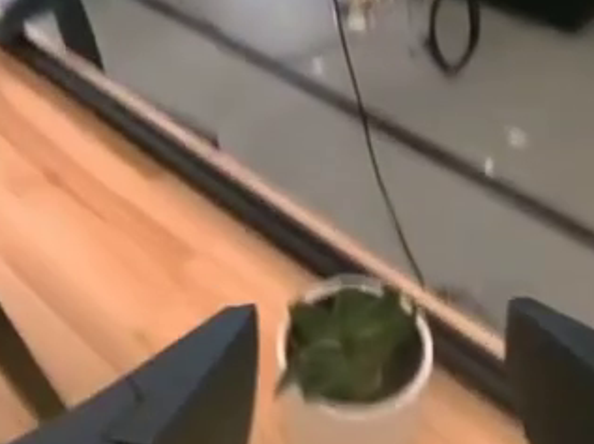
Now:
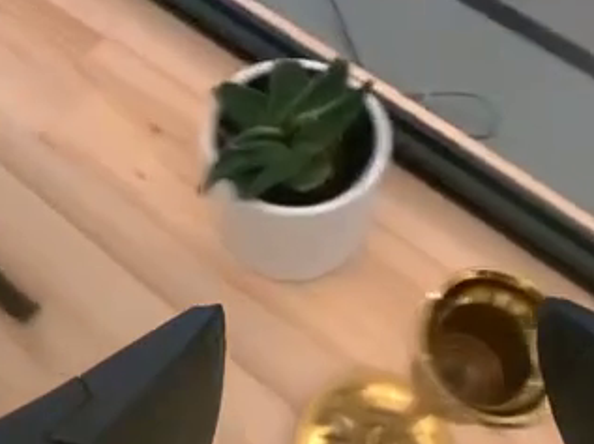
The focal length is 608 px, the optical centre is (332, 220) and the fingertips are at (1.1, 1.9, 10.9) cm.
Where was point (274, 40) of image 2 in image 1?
[338, 258]
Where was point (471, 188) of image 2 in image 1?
[500, 389]
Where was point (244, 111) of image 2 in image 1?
[312, 326]
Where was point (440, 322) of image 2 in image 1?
out of view
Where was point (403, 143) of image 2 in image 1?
[447, 352]
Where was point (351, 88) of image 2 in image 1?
[403, 312]
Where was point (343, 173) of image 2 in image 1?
[393, 381]
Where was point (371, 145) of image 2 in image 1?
[419, 359]
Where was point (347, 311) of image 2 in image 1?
out of view
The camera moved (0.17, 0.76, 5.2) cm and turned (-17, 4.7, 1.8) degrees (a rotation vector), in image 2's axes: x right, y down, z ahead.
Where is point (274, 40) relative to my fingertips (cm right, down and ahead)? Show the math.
Match in image 1: (338, 258)
Lens distortion: small
With the camera's turn undone = (338, 258) rotated by (17, -4.7, -1.8) degrees = (286, 75)
Parallax in y = 75 - 40 = 35 px
Pixels from centre = 75 - 220 = -145 px
Depth = (focal length * move down - pixels from centre * move ahead) / parallax = (608 * 0.76 - (-145) * 5.2) / 35 = (462.08 - (-754)) / 35 = 1216.08 / 35 = 34.7 cm
Right of the camera = (x - centre x) * depth / focal length = (274 - 332) * 34.7 / 608 = -3.3 cm
Down from the camera = (y - centre y) * depth / focal length = (40 - 220) * 34.7 / 608 = -10.3 cm
Offset = (right, down, depth) - fingertips = (-3.3, -10.3, 34.7) - (1.1, 1.9, 10.9) = (-4.4, -12.2, 23.8) cm
If I closed now, would that point be between the fingertips? no
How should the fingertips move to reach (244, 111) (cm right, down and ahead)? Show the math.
Match in image 1: (312, 326)
Lens distortion: small
With the camera's turn undone = (312, 326) rotated by (17, -4.7, -1.8) degrees = (262, 146)
Parallax in y = 146 - 111 = 35 px
Pixels from centre = 146 - 220 = -74 px
Depth = (focal length * move down - pixels from centre * move ahead) / parallax = (608 * 0.76 - (-74) * 5.2) / 35 = (462.08 - (-384.8)) / 35 = 846.88 / 35 = 24.2 cm
Right of the camera = (x - centre x) * depth / focal length = (244 - 332) * 24.2 / 608 = -3.5 cm
Down from the camera = (y - centre y) * depth / focal length = (111 - 220) * 24.2 / 608 = -4.3 cm
Offset = (right, down, depth) - fingertips = (-3.5, -4.3, 24.2) - (1.1, 1.9, 10.9) = (-4.6, -6.2, 13.3) cm
If I closed now, would that point be between the fingertips? no
